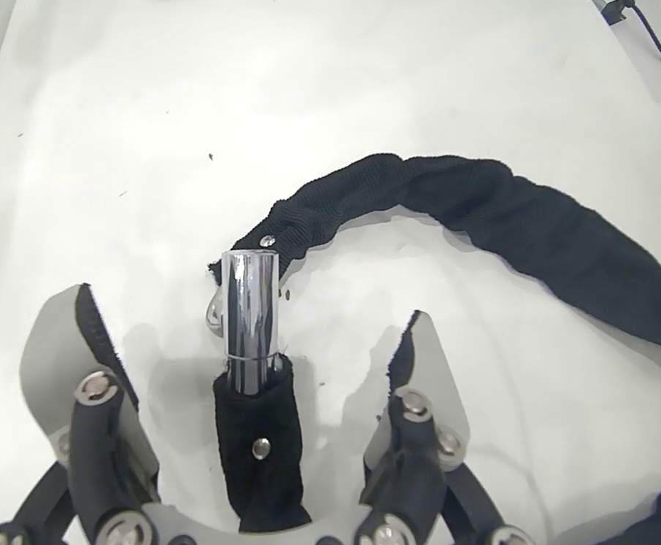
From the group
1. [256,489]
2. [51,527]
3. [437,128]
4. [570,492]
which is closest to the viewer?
[51,527]

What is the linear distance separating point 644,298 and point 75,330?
194 millimetres

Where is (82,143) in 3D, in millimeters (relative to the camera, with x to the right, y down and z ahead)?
(-129, -70, 167)

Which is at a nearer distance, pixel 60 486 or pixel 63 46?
pixel 60 486

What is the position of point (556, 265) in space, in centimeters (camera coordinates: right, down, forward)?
(8.7, -0.2, 15.2)

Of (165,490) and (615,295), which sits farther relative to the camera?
(615,295)

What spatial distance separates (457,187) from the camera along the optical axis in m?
0.15

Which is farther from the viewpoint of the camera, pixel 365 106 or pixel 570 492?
pixel 365 106

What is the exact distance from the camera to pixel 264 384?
0.355ft

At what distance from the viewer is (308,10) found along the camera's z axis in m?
0.21

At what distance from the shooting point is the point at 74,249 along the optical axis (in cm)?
14.7

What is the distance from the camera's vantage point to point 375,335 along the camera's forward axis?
14.7 centimetres

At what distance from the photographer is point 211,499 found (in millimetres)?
118

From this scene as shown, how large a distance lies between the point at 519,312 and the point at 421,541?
0.12m

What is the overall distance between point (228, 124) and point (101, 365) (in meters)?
0.14

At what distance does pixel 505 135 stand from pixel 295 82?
10.6cm

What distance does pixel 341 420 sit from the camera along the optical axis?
0.13 metres

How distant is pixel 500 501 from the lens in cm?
13.0

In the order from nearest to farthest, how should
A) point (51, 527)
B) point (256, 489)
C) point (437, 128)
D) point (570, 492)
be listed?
point (51, 527)
point (256, 489)
point (570, 492)
point (437, 128)

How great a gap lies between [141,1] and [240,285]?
217 mm

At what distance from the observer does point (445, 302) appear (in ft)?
0.51

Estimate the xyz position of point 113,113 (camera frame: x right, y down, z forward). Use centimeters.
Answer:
(-11.5, -8.7, 17.5)

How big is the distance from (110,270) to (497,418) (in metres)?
0.17
